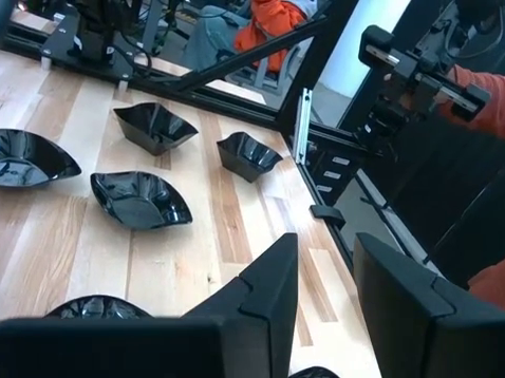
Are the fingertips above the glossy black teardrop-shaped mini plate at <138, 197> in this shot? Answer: No.
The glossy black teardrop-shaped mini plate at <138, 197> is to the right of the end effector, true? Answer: No.
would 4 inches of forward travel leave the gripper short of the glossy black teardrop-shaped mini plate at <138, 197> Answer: Yes.
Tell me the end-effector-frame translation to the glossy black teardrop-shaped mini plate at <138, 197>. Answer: Left by 7.1 inches, down by 3.0 inches and forward by 9.5 inches.
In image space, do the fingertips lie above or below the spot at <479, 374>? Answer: Above.
